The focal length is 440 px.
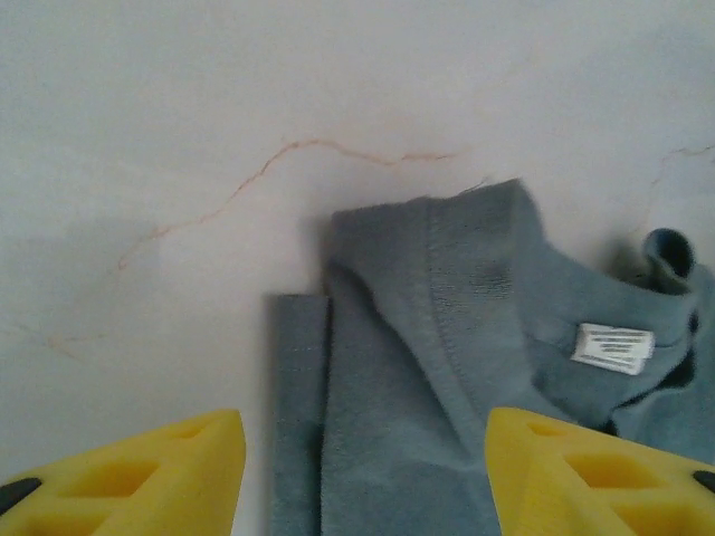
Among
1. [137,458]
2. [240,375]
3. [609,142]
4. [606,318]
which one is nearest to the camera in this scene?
[137,458]

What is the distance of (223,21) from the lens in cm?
13.0

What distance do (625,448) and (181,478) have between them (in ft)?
0.231

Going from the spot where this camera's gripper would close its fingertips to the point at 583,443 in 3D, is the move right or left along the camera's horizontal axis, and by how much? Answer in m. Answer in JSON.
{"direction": "right", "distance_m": 0.036}

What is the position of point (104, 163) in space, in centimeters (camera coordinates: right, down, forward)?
(-6.7, -2.7, 11.5)

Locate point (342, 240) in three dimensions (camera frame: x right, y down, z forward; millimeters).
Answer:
(-5, -8, 138)

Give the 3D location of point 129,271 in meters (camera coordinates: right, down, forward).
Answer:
(-0.062, 0.001, 0.118)

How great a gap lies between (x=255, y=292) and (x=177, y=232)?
0.094 ft

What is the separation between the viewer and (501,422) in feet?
0.278

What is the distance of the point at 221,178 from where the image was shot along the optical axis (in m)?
0.130

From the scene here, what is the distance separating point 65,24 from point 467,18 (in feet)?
0.465

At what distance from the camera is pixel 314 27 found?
14.4cm

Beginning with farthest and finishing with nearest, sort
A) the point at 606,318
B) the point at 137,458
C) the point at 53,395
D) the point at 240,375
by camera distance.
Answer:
1. the point at 606,318
2. the point at 240,375
3. the point at 53,395
4. the point at 137,458

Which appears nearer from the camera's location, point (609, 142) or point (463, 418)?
point (463, 418)

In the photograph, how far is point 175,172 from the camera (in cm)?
12.4

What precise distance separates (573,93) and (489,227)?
12.9 cm

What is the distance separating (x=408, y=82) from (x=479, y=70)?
38mm

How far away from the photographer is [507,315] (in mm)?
132

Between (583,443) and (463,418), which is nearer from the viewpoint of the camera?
(583,443)

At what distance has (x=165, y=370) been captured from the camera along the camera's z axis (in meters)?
0.123

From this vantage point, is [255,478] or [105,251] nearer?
[105,251]

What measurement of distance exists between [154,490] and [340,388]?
0.072m

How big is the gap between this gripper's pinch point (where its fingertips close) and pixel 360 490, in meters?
0.053

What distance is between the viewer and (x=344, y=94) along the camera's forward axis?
0.150 m

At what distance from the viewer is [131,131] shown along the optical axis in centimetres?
11.8

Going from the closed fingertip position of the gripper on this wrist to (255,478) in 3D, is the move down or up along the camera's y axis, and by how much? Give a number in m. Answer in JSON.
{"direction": "down", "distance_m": 0.031}

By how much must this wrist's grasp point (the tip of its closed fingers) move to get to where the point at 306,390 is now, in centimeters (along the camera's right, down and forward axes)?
(-1.7, 0.2, 3.8)
